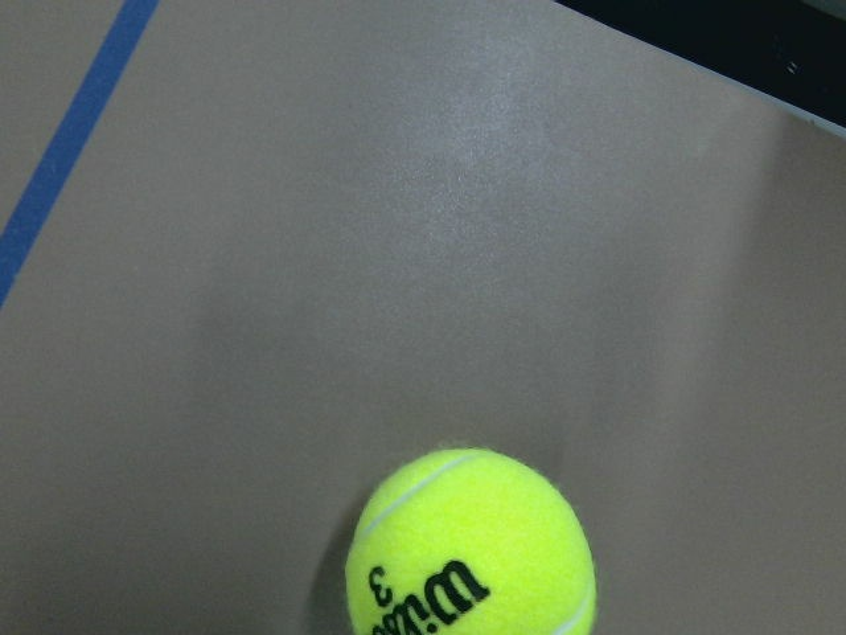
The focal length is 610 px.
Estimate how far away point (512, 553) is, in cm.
14.6
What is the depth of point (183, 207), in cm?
20.4
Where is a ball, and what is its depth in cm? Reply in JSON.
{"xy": [468, 548], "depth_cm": 14.6}
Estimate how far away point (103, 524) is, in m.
0.190
